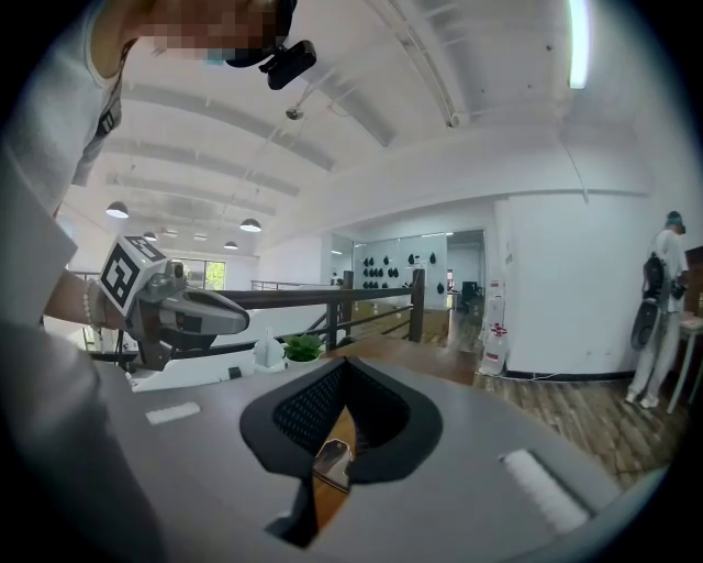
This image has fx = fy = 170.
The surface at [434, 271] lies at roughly 3.7 m from the camera.
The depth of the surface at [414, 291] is 2.0 m.
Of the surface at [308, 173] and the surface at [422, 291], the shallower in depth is the surface at [422, 291].
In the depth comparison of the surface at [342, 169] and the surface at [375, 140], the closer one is the surface at [375, 140].
